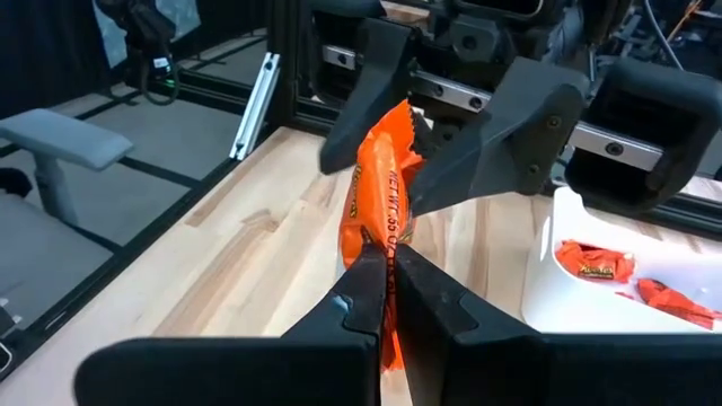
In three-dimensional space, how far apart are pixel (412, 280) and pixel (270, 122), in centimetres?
Close to 51.1 cm.

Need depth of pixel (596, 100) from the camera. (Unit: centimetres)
Around 15.2 cm.

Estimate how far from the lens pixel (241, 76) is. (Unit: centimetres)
About 282.2 cm from the camera.

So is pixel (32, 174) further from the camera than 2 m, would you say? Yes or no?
no

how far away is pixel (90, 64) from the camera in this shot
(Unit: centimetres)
I'd estimate 216.5 cm.

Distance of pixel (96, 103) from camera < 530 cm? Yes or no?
yes

